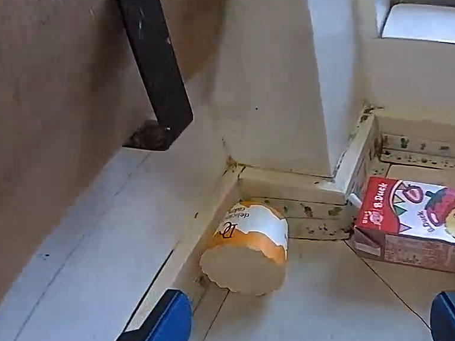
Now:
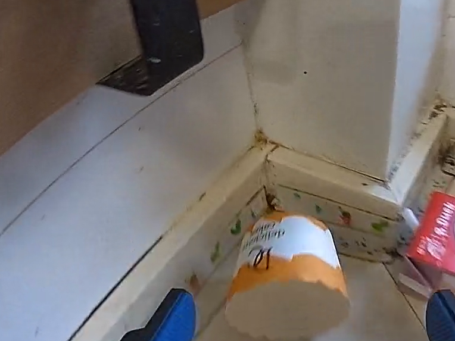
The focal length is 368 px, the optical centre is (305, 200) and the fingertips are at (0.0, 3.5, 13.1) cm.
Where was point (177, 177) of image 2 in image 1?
[177, 203]
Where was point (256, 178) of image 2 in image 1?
[233, 194]
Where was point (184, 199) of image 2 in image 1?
[185, 219]
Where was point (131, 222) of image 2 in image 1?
[150, 242]
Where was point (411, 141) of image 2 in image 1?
[348, 143]
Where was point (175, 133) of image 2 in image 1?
[170, 171]
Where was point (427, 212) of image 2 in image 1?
[366, 193]
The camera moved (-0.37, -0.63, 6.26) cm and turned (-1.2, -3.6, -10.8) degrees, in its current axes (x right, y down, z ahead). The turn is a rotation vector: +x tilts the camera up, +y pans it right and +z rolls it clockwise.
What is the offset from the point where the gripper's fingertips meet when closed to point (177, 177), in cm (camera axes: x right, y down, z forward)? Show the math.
Match in image 1: (177, 203)
Lens distortion: small
Without the rotation = (177, 203) rotated by (1.2, 3.6, 10.8) degrees = (205, 174)
Disparity in x = 205 - 177 = 28 px
Pixels from centre = 205 - 305 = -100 px
Depth = (focal length · move right - pixels from centre · move ahead) / disparity = (368 · (-0.37) - (-100) · 6.26) / 28 = (-136.16 - (-626)) / 28 = 489.84 / 28 = 17.5 cm
Right of the camera ≈ -6.3 cm
Down from the camera ≈ -1.2 cm
From the fingertips = (right, down, depth) - fingertips = (-6.3, -1.2, 17.5) - (0.0, 3.5, 13.1) = (-6.3, -4.7, 4.4) cm
If I closed now, would that point be between the fingertips? no
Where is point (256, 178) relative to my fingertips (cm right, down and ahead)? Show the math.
Match in image 1: (233, 194)
Lens distortion: small
Without the rotation = (233, 194) rotated by (1.2, 3.6, 10.8) degrees = (260, 175)
Disparity in x = 260 - 256 = 4 px, too small to triangulate
Depth by eye ≈ 20.5 cm
Right of the camera = (x - centre x) · depth / focal length = (256 - 305) · 20.5 / 368 = -2.7 cm
Down from the camera = (y - centre y) · depth / focal length = (178 - 200) · 20.5 / 368 = -1.2 cm
From the fingertips = (right, down, depth) - fingertips = (-2.7, -1.2, 20.5) - (0.0, 3.5, 13.1) = (-2.7, -4.7, 7.4) cm
If I closed now, would that point be between the fingertips? no
